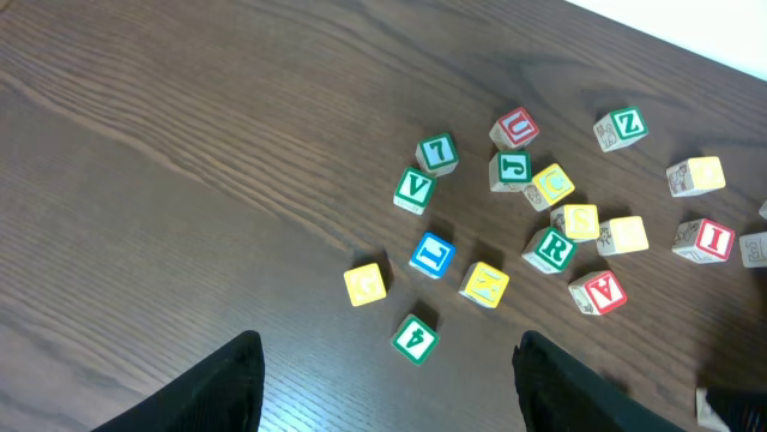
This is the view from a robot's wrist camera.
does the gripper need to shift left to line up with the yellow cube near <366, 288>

yes

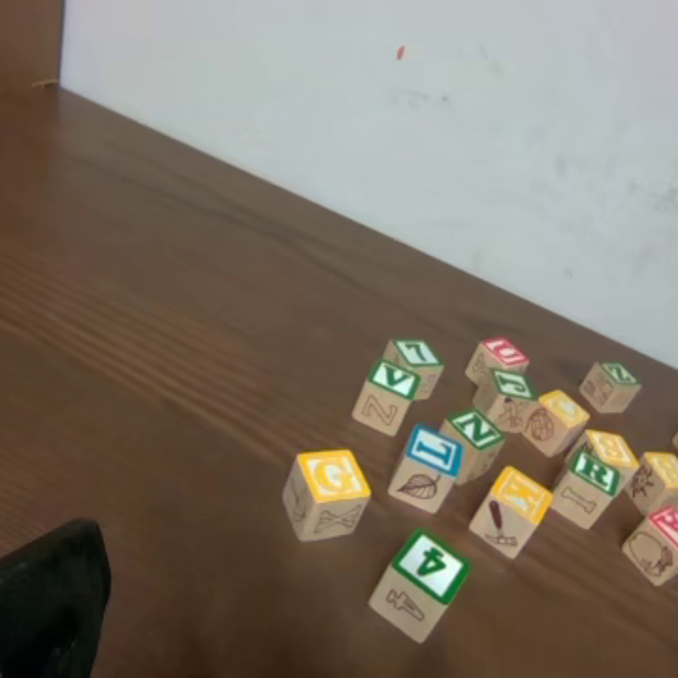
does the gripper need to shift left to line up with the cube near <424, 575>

no

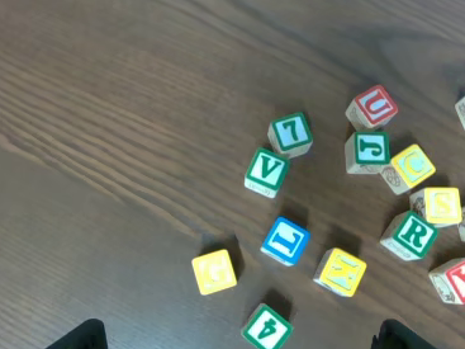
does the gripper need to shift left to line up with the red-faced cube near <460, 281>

no

